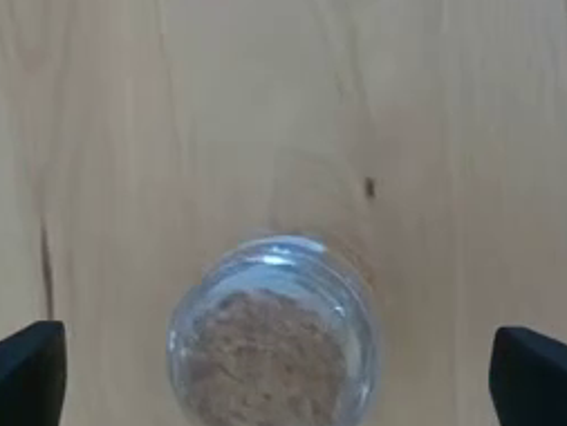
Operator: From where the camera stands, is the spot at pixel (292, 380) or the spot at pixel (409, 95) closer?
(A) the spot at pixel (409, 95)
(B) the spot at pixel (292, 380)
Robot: B
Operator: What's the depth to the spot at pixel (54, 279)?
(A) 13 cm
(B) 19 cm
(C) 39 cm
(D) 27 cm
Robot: B
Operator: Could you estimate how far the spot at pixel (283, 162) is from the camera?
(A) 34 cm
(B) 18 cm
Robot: B
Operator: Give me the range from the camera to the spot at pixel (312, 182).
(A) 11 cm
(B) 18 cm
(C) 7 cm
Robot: B
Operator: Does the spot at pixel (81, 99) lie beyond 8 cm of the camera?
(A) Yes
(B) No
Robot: A
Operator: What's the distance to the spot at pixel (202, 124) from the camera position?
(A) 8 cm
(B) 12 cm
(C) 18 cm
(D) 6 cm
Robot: C
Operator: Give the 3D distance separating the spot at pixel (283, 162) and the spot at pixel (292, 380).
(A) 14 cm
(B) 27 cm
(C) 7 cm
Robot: C
